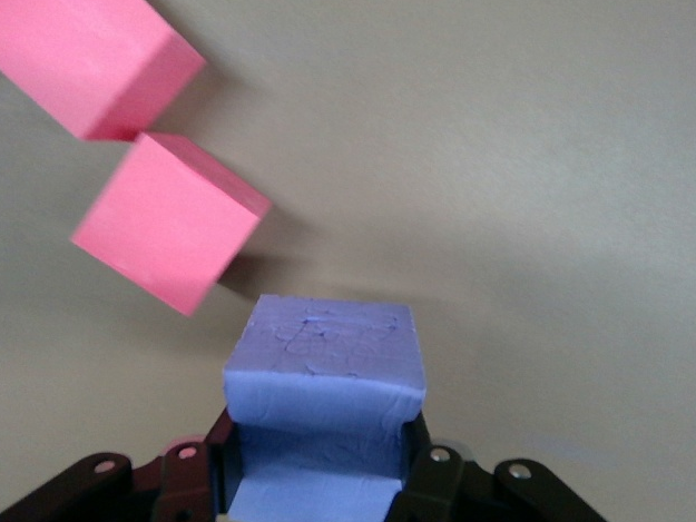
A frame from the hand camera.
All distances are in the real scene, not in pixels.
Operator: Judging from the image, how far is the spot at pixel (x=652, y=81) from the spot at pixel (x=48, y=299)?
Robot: ~15.0 inches
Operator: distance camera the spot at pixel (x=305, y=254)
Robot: ~10.3 inches
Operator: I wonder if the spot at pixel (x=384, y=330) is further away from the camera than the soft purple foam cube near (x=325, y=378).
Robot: Yes
